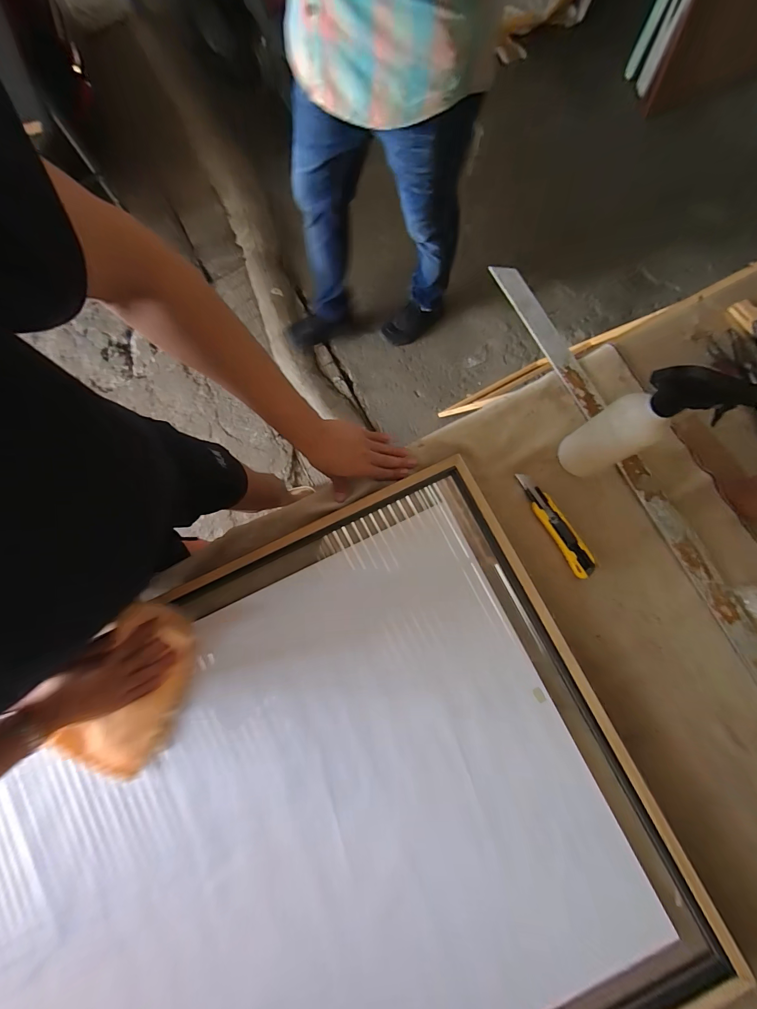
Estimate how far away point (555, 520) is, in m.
0.52
